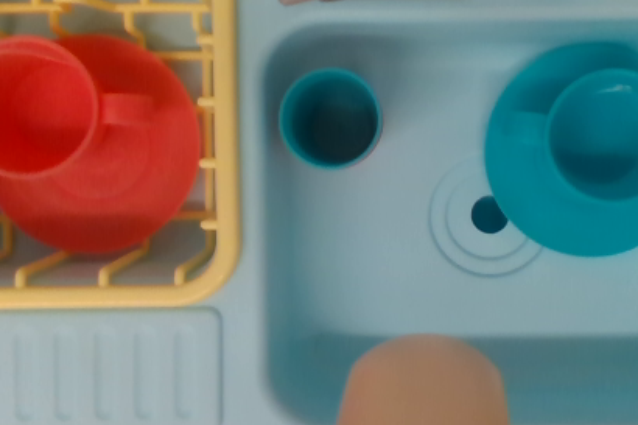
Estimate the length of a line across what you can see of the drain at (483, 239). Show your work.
Physical span ≈ 5.4 cm
Opposite edges: (443, 178), (506, 273)
Apparent span = √((506 − 443)² + (273 − 178)²) = 114 px
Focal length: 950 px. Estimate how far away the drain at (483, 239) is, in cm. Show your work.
Distance = focal length × physical span / apparent span = 950 × 5.4 / 114 = 45.0 cm
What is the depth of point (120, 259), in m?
0.410
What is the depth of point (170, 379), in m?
0.392
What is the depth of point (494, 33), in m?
0.415
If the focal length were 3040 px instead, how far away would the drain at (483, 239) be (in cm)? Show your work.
Distance = focal length × physical span / apparent span = 3040 × 5.4 / 114 = 144.0 cm
